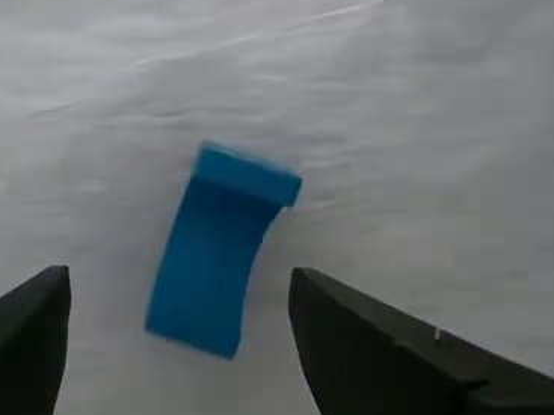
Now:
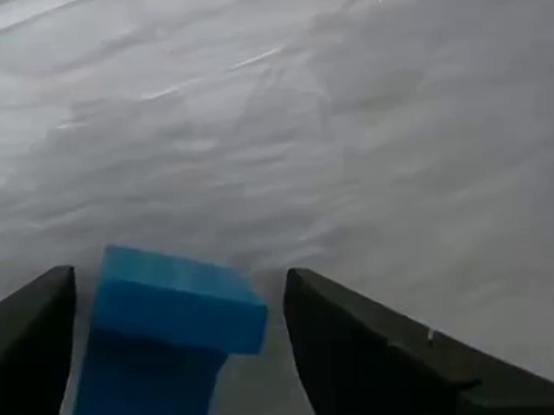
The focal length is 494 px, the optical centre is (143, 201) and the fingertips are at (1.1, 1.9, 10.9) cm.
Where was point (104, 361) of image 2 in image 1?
[194, 207]
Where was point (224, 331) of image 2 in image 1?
[272, 188]
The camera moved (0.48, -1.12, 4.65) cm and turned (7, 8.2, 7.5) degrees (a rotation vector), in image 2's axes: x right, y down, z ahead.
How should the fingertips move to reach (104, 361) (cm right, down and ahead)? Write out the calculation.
Same point in image 1: (194, 207)
Lens distortion: small
With the camera's turn undone = (194, 207) rotated by (-7, -8.2, -7.5) degrees = (128, 265)
Disparity in y = 265 - 361 = -96 px
Pixels from centre = 265 - 201 = 64 px
Depth = (focal length * move down - pixels from centre * move ahead) / disparity = (494 * (-1.12) - 64 * 4.65) / (-96) = (-553.28 - 297.6) / (-96) = -850.88 / (-96) = 8.9 cm
Right of the camera = (x - centre x) * depth / focal length = (104 - 143) * 8.9 / 494 = -0.7 cm
Down from the camera = (y - centre y) * depth / focal length = (361 - 201) * 8.9 / 494 = 2.9 cm
Offset = (right, down, depth) - fingertips = (-0.7, 2.9, 8.9) - (1.1, 1.9, 10.9) = (-1.8, 1.0, -2.0) cm
Between the fingers? yes
